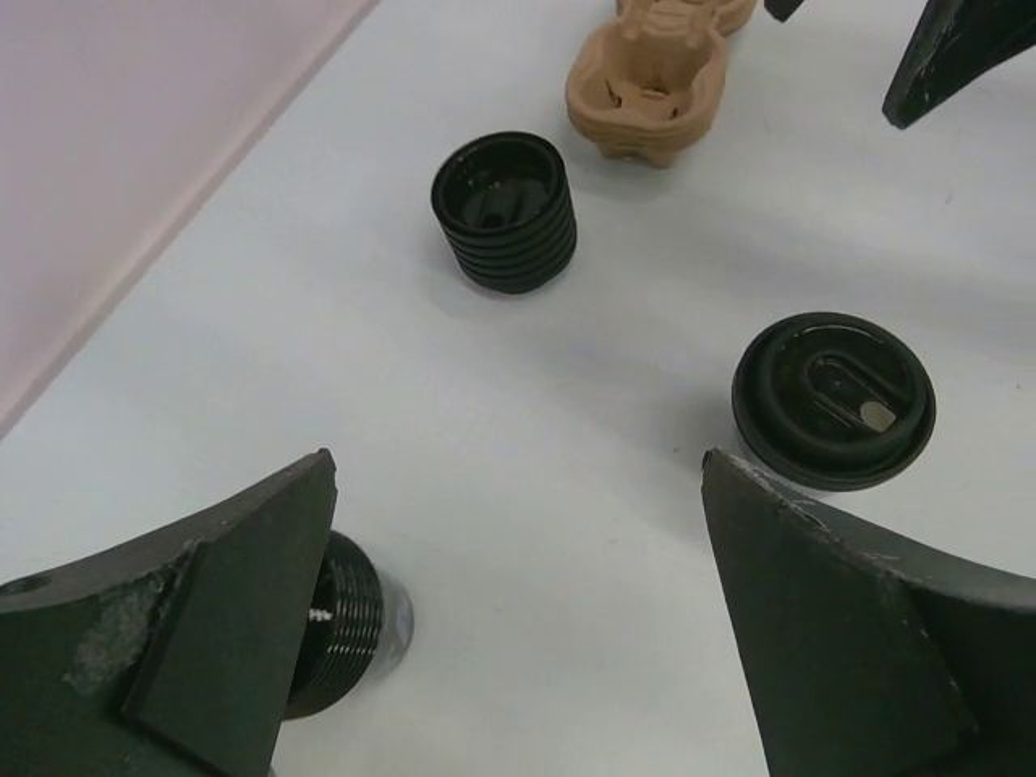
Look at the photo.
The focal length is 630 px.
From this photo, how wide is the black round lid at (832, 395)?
8.7 centimeters
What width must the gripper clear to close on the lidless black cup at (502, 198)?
8.3 centimeters
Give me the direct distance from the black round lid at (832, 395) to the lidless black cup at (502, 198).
24.5 centimeters
